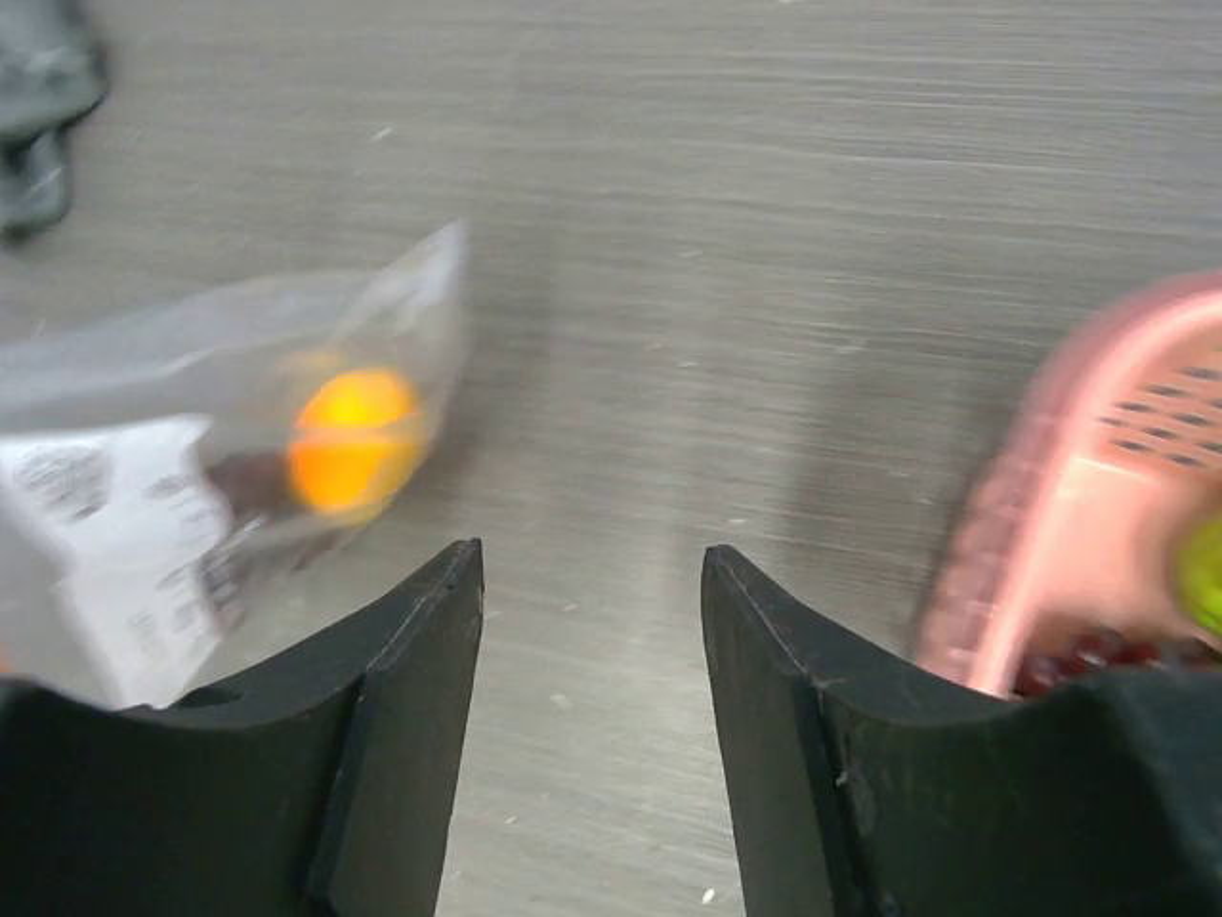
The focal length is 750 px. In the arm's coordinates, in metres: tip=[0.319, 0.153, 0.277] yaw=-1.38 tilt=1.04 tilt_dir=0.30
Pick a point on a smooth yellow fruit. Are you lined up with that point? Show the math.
Smooth yellow fruit: at (354, 449)
Where the gripper would land if lowered straight down: (687, 577)
Error right in the picture: about -0.146 m
Error up in the picture: about 0.057 m
Picture right, in the arm's axes = (cos(yaw), sin(yaw)) = (cos(-1.38), sin(-1.38)) = (0.190, -0.982)
Picture up, in the arm's axes = (-sin(yaw), cos(yaw)) = (0.982, 0.190)
Move = error right * picture right + error up * picture up = -0.146 * (0.190, -0.982) + 0.057 * (0.982, 0.190) = (0.028, 0.154) m
Goal = tip + move = (0.319, 0.153) + (0.028, 0.154) = (0.347, 0.307) m
Distance to move = sqrt(0.028^2 + 0.154^2) = 0.157 m
Lined up (within 0.02 m)? 0.157 >= 0.02, so no
